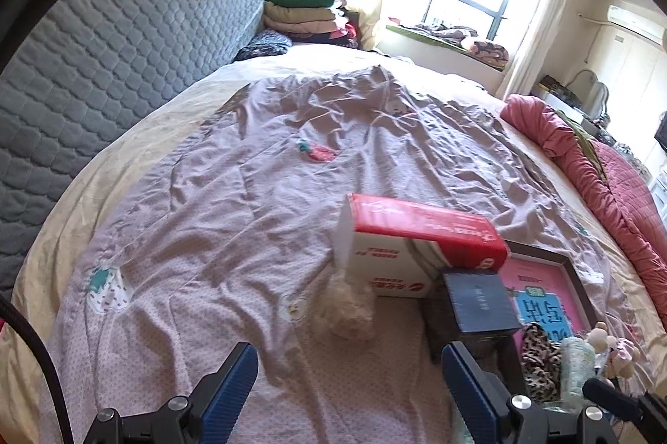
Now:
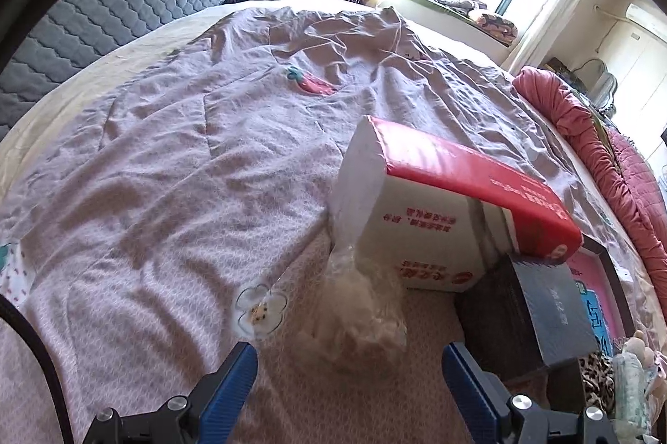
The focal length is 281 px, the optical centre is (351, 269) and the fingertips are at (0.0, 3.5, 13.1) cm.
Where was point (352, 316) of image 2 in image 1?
[341, 305]
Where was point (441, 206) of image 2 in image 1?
[388, 244]
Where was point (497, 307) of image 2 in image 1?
[439, 303]
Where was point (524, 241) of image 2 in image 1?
[453, 259]
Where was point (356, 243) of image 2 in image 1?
[344, 268]
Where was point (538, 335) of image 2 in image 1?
[458, 315]
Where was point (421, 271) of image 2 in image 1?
[387, 283]
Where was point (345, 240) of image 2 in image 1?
[339, 267]
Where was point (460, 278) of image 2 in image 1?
[415, 287]
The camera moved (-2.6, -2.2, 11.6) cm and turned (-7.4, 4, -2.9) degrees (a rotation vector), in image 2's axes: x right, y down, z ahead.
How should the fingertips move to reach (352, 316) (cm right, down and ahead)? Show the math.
Match in image 1: (341, 305)
Lens distortion: small
With the camera's turn undone = (341, 305) rotated by (7.4, -4, 2.9) degrees = (321, 268)
Disparity in y = 268 - 316 = -48 px
Pixels from centre = 268 - 269 = -1 px
Depth = (focal length · move down - pixels from centre · move ahead) / disparity = (281 · (-2.2) - (-1) · 11.6) / (-48) = (-618.2 - (-11.6)) / (-48) = -606.6 / (-48) = 12.6 cm
Right of the camera = (x - centre x) · depth / focal length = (352 - 351) · 12.6 / 281 = 0.0 cm
Down from the camera = (y - centre y) · depth / focal length = (316 - 269) · 12.6 / 281 = 2.1 cm
Offset = (right, down, depth) - fingertips = (0.0, 2.1, 12.6) - (0.0, 3.5, 13.1) = (0.0, -1.4, -0.5) cm
Would the fingertips close on that exact spot? maybe
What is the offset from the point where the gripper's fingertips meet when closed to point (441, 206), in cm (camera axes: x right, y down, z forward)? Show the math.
Match in image 1: (388, 244)
Lens distortion: small
With the camera's turn undone = (388, 244) rotated by (7.4, -4, 2.9) degrees = (371, 209)
Disparity in x = 371 - 441 = -70 px
Pixels from centre = 371 - 351 = 20 px
Depth = (focal length · move right - pixels from centre · move ahead) / disparity = (281 · (-2.6) - 20 · 11.6) / (-70) = (-730.6 - 232) / (-70) = -962.6 / (-70) = 13.8 cm
Right of the camera ≈ 4.7 cm
Down from the camera ≈ -3.3 cm
Offset = (right, down, depth) - fingertips = (4.7, -3.3, 13.8) - (0.0, 3.5, 13.1) = (4.7, -6.8, 0.7) cm
Would the fingertips close on that exact spot? no
